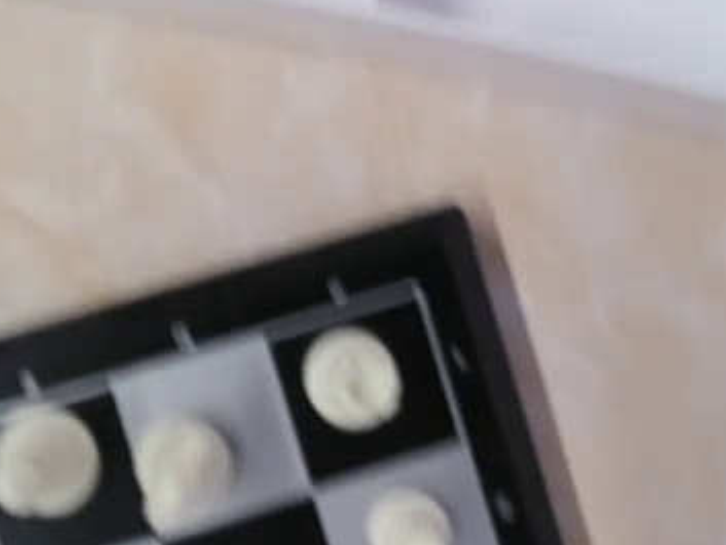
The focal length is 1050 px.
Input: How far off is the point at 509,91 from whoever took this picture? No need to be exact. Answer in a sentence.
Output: From where the picture was taken, the point at 509,91 is about 23 centimetres away.
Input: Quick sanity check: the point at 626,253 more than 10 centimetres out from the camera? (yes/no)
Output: Yes.
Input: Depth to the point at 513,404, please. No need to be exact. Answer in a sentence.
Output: The camera's distance to the point at 513,404 comes out to 21 centimetres.
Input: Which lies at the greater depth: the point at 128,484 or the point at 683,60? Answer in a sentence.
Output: Depth comparison of the point at 128,484 and the point at 683,60: the farther is the point at 683,60.
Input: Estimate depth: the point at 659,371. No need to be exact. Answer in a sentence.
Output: The depth of the point at 659,371 is 23 centimetres.
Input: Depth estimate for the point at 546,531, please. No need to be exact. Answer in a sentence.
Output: The point at 546,531 is at a depth of 21 centimetres.
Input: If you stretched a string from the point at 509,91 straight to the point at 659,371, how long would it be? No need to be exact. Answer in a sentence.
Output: The straight-line distance between the point at 509,91 and the point at 659,371 is 7 centimetres.
